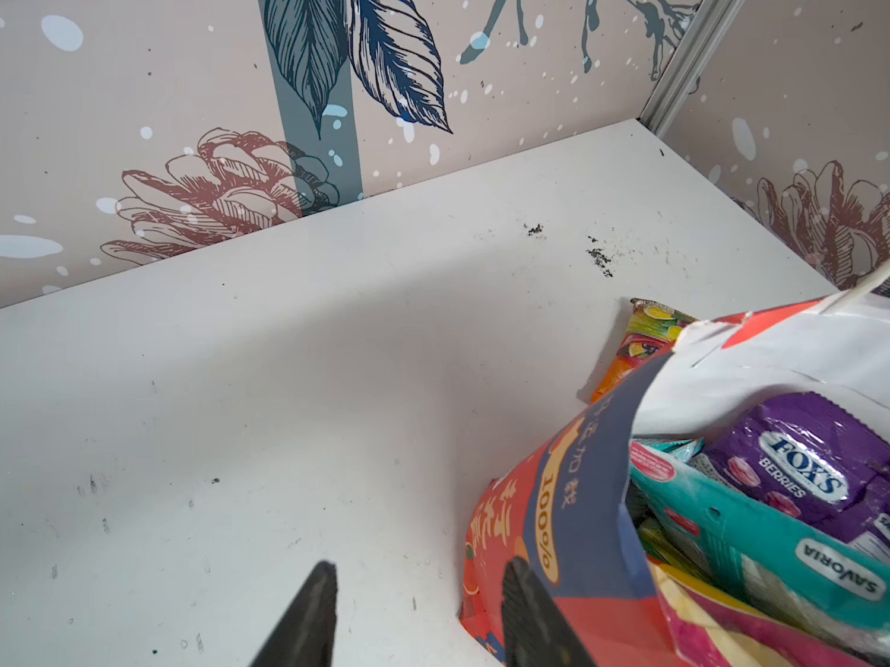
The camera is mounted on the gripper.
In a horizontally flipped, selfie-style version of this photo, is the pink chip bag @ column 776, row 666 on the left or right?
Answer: left
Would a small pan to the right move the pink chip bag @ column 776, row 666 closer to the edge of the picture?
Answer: no
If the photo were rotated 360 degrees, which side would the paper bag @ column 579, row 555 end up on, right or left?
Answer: right
